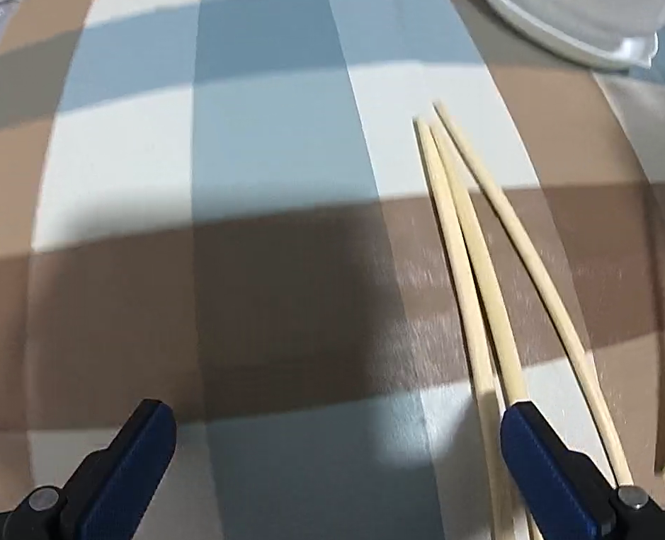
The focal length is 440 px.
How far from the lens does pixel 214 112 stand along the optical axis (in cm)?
15.3

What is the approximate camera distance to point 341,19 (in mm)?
176

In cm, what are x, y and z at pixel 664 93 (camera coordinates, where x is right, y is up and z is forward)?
(18.4, 10.2, 17.7)

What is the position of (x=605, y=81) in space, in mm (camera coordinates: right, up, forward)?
(137, 98, 174)

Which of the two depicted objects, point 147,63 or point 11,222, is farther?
point 147,63

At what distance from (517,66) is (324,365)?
157 mm

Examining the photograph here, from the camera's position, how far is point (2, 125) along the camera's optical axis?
0.15 metres

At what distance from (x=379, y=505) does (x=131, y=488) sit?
68 mm

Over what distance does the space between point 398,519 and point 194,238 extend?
0.10 meters

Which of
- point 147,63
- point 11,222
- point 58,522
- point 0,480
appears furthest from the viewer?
point 147,63

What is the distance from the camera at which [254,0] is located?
17.9 cm

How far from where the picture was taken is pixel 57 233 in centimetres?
13.3

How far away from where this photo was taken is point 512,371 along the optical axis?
0.12 meters

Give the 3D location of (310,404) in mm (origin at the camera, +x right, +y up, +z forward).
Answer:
(-6, -38, 119)

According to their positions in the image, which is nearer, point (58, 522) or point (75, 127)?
point (58, 522)

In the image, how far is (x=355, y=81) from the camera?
0.530 feet

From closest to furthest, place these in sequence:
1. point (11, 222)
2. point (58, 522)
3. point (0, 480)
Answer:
point (58, 522), point (0, 480), point (11, 222)

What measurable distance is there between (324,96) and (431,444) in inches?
5.03

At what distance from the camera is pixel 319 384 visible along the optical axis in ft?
0.40

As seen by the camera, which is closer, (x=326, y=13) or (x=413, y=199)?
(x=413, y=199)

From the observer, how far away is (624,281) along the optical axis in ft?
0.45

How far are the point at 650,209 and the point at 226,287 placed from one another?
0.563 feet

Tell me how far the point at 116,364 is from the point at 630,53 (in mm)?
260
